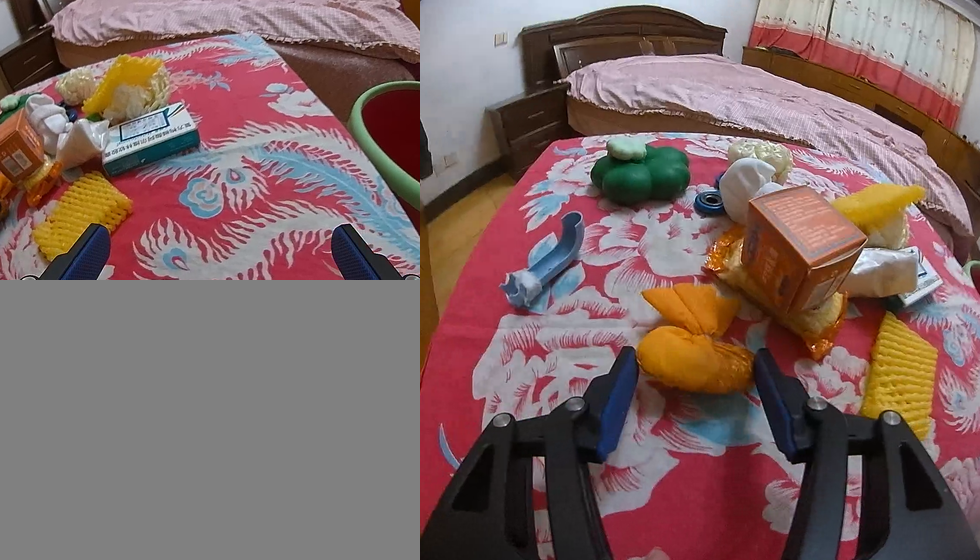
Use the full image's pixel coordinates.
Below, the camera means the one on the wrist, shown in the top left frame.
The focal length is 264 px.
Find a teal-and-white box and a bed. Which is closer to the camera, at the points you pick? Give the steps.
Teal-and-white box: pixel (150, 141), depth ~ 22.0 cm
Bed: pixel (229, 2), depth ~ 86.9 cm
Depths: 22.0 < 86.9
Closer to the camera: teal-and-white box
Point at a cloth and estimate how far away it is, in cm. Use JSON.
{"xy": [229, 157], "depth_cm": 22.4}
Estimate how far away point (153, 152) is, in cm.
22.3
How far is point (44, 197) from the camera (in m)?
0.209
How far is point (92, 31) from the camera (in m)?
1.134
